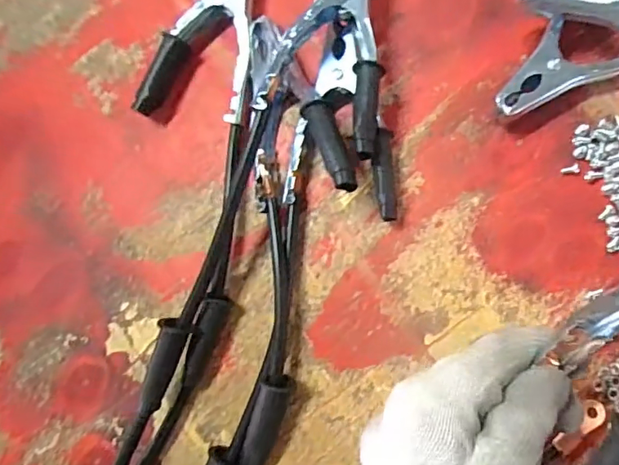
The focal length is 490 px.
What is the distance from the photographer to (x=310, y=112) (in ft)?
1.047

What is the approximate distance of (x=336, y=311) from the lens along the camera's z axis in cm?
33.9

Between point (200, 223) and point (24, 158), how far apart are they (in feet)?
0.507

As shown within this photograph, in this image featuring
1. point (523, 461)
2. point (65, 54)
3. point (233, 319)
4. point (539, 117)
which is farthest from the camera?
point (65, 54)

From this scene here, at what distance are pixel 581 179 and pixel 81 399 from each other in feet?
1.264

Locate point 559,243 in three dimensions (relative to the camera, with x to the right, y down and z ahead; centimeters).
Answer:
(16.7, 0.8, 29.9)

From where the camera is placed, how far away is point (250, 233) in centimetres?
36.3

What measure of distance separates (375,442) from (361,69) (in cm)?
22.1

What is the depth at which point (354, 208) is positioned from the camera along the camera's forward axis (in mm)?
344

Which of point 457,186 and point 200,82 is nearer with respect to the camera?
point 457,186

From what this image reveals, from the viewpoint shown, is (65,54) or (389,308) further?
(65,54)

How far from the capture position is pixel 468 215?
32.0 cm

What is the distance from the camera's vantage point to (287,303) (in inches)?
13.34

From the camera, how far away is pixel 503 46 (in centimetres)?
32.6

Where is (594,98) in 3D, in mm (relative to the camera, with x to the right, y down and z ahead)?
(196, -93, 304)

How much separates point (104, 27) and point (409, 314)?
0.330 m

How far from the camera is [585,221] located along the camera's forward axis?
0.295 metres

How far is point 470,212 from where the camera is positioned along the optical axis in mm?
320

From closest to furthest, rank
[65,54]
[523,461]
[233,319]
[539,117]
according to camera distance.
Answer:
[523,461], [539,117], [233,319], [65,54]

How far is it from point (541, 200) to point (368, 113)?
130 mm

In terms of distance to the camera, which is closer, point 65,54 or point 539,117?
point 539,117

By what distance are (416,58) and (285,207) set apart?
0.470 ft

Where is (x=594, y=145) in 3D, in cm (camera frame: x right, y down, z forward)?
(19.1, -5.9, 29.6)
